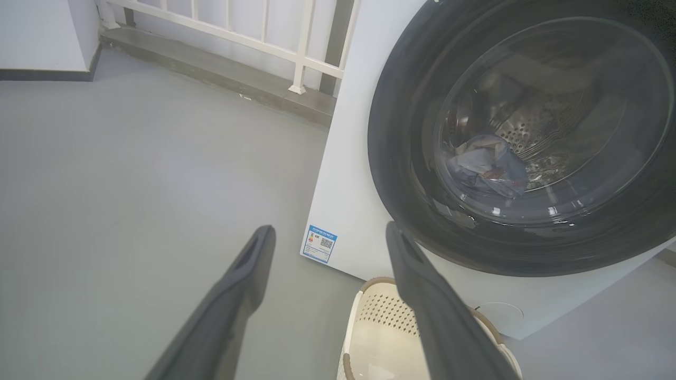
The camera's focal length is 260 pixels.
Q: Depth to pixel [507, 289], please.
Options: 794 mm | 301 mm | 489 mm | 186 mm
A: 489 mm
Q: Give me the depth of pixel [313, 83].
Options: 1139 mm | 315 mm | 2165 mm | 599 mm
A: 1139 mm
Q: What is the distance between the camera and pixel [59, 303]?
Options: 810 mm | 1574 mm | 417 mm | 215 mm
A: 417 mm
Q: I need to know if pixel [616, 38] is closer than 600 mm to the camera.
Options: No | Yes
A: Yes
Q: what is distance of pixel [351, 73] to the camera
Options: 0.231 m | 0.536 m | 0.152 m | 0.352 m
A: 0.352 m
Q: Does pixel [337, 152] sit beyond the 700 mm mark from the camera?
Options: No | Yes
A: No
